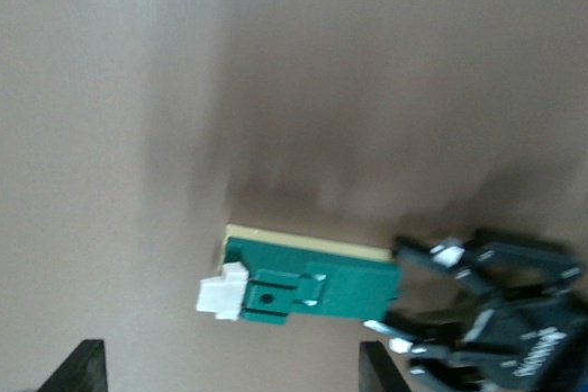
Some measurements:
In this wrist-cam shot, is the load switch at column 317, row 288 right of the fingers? Yes.
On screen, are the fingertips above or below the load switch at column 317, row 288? The fingertips appear below the load switch at column 317, row 288 in the image.
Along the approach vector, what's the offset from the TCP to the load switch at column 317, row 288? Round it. The load switch at column 317, row 288: 12 centimeters.
